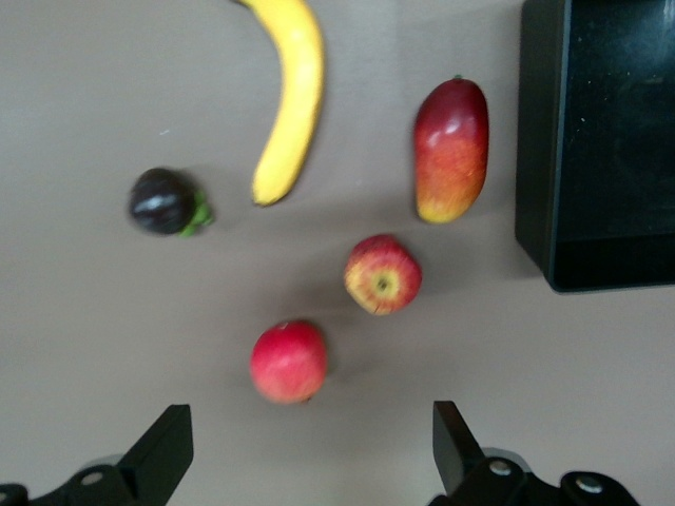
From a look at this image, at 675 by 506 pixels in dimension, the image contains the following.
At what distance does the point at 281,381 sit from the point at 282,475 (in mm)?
198

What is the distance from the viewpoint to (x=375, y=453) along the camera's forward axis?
49.5 centimetres

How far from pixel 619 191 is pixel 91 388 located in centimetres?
61.0

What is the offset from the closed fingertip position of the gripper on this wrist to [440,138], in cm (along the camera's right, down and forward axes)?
(9.0, -15.7, 16.2)

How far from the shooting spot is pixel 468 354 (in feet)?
1.467

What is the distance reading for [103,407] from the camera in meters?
0.487

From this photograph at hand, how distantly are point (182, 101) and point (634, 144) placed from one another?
418mm

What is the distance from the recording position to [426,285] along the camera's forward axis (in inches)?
16.67

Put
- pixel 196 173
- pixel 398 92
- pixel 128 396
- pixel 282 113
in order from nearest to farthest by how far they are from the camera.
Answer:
pixel 282 113, pixel 398 92, pixel 196 173, pixel 128 396

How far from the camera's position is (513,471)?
0.102m

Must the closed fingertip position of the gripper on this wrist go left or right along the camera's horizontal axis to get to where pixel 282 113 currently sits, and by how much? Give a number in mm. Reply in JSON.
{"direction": "left", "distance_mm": 39}

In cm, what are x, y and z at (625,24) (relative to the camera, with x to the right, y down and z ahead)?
(24.1, -19.7, 34.3)

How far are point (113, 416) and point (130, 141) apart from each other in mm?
330

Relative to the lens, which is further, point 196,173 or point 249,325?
point 249,325

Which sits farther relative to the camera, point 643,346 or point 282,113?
point 643,346

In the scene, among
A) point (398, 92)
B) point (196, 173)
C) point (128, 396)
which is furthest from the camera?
point (128, 396)

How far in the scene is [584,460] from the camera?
1.597ft

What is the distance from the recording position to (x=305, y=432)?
489 mm

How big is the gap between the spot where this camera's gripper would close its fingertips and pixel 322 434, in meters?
0.358

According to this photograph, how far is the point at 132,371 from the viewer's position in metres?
0.470

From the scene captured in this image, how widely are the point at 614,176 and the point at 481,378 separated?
0.247 meters

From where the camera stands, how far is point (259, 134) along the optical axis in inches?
15.03

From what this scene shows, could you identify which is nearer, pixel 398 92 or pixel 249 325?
pixel 398 92

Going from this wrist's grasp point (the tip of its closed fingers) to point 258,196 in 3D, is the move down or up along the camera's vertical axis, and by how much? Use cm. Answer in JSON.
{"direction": "up", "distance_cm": 11.8}

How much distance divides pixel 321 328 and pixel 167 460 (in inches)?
12.47

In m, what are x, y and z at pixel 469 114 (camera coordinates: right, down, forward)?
(0.101, -0.113, 0.320)

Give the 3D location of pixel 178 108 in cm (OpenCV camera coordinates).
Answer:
(-15.0, -13.9, 37.6)
